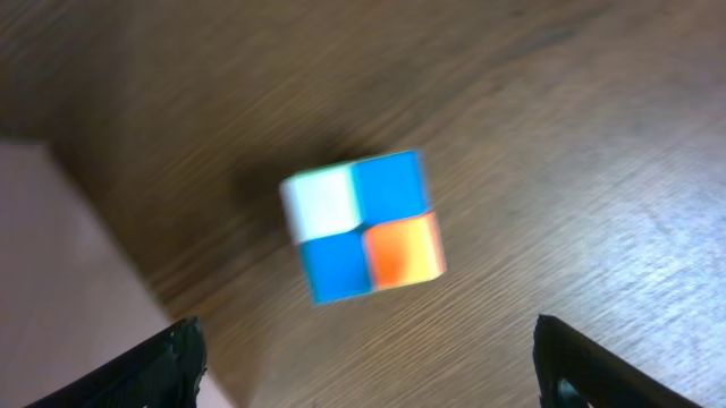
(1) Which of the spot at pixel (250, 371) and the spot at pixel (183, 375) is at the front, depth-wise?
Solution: the spot at pixel (183, 375)
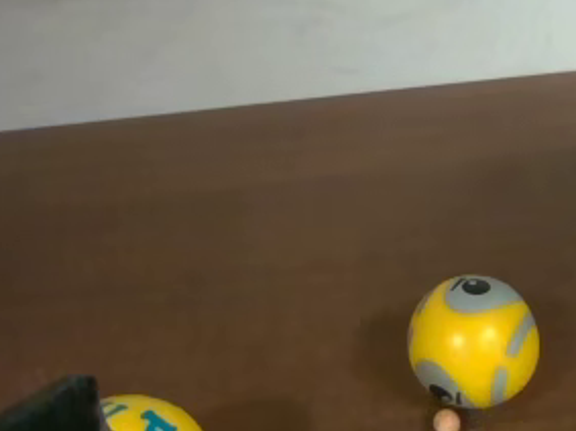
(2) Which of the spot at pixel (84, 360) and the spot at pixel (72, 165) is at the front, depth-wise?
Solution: the spot at pixel (84, 360)
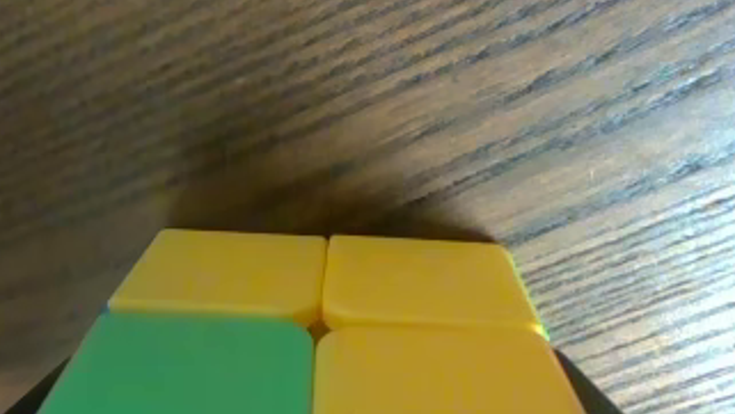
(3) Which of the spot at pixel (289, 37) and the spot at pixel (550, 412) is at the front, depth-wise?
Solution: the spot at pixel (550, 412)
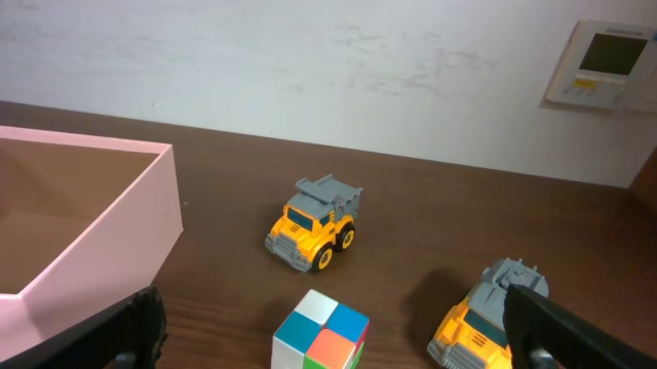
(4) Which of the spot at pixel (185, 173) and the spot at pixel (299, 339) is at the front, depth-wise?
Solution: the spot at pixel (299, 339)
